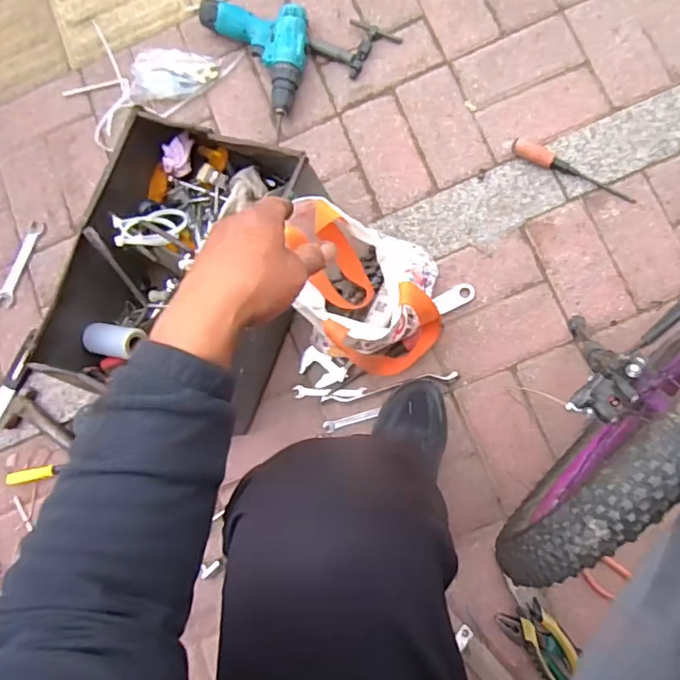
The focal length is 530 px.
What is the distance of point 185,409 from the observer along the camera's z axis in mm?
348

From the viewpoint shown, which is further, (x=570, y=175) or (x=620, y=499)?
(x=570, y=175)

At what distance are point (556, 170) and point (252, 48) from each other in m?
0.540

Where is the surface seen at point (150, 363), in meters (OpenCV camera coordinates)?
(-0.117, 0.016, 0.347)

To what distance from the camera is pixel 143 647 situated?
1.000 ft

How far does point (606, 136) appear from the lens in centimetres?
79.5

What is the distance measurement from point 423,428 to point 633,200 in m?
0.466

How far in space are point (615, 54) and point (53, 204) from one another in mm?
959

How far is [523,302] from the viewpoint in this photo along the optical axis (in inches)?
30.93

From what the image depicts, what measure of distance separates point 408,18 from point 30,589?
92.4cm

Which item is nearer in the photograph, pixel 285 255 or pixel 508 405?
pixel 285 255

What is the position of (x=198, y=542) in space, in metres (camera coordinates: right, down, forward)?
(-0.097, 0.144, 0.382)

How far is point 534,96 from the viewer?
0.827m

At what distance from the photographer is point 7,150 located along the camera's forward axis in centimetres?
99.4

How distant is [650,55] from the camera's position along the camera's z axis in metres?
0.799

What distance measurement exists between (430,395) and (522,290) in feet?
0.711

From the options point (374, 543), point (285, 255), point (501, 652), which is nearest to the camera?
point (374, 543)

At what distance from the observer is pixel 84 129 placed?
97.4 cm

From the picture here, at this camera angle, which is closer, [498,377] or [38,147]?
[498,377]

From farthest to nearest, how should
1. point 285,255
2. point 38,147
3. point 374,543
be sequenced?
point 38,147
point 285,255
point 374,543

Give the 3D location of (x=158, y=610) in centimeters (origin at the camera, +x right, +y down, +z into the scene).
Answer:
(-10.7, 16.4, 32.8)

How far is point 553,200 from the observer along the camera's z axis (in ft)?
2.627

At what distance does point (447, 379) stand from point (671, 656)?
21.09 inches
